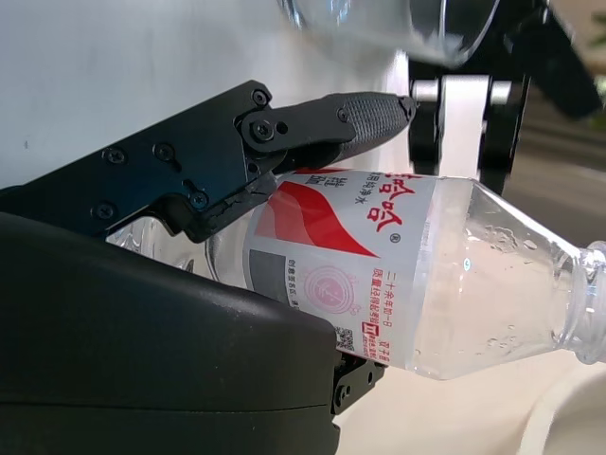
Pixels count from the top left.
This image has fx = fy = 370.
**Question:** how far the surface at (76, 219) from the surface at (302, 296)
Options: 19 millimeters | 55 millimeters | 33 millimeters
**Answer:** 55 millimeters

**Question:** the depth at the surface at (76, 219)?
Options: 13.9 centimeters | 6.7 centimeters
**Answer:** 6.7 centimeters

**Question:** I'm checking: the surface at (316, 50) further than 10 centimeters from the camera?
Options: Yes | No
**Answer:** Yes

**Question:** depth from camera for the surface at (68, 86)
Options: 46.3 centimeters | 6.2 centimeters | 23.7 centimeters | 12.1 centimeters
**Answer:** 12.1 centimeters

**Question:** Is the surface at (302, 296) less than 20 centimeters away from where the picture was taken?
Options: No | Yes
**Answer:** Yes

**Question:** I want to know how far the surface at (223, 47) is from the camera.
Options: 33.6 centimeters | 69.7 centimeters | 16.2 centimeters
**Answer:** 16.2 centimeters

